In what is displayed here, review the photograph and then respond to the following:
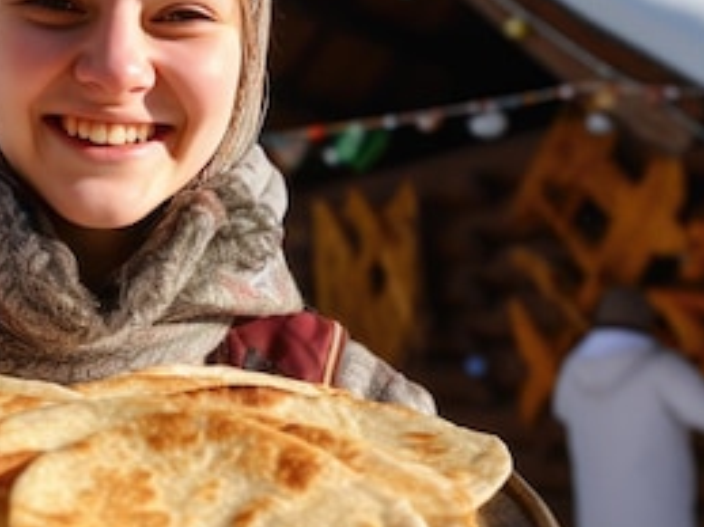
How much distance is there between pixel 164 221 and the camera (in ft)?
4.83

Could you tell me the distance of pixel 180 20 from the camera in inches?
54.1

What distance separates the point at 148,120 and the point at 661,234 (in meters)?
5.06

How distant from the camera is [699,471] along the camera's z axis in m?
6.33

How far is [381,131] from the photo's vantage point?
7.83 meters

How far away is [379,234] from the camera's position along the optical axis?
8.27 meters

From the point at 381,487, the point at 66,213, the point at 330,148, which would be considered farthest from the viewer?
the point at 330,148

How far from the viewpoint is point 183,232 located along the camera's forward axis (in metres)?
1.43

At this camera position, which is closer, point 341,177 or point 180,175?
point 180,175

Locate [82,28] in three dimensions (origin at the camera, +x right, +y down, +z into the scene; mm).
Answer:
(-341, -301, 1319)

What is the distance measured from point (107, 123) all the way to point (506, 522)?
681 millimetres

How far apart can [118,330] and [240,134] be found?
38 cm

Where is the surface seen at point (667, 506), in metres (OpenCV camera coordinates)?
(1.49, 1.17, 5.49)

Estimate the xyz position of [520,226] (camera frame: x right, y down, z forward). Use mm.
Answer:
(1030, -231, 6989)

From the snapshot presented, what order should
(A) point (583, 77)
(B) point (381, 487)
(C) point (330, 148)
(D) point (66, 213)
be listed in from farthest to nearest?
(C) point (330, 148)
(A) point (583, 77)
(D) point (66, 213)
(B) point (381, 487)

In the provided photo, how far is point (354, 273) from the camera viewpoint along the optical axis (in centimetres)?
847

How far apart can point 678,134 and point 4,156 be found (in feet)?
13.5

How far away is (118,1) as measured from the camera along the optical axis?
130cm

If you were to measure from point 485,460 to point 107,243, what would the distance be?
60 centimetres

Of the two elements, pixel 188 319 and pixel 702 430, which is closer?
pixel 188 319

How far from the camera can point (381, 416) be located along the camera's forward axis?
1.40 meters

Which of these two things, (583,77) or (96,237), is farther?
(583,77)

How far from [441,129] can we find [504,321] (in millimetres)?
2063
